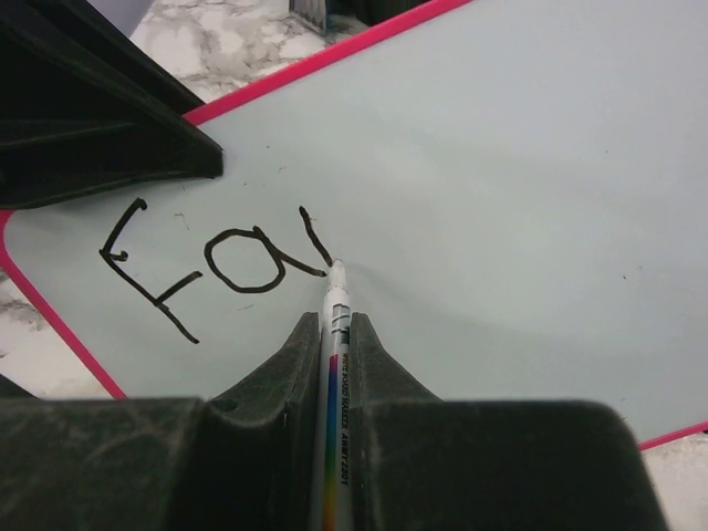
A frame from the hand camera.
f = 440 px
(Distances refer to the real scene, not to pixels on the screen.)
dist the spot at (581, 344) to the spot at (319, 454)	18.6 centimeters
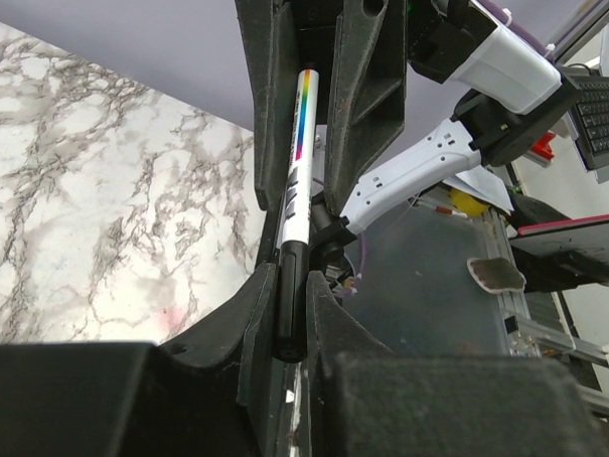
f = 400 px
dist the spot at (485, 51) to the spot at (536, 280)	95.4 centimeters
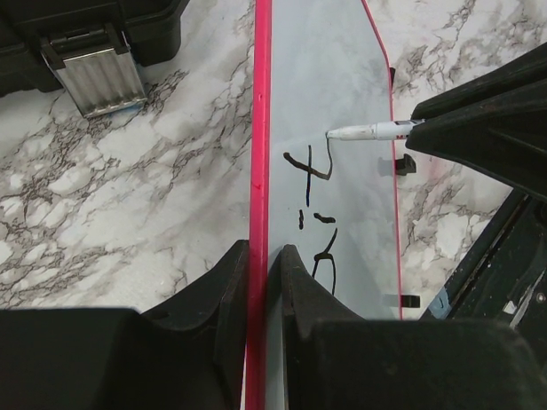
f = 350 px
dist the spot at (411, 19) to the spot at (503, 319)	39.4 centimeters
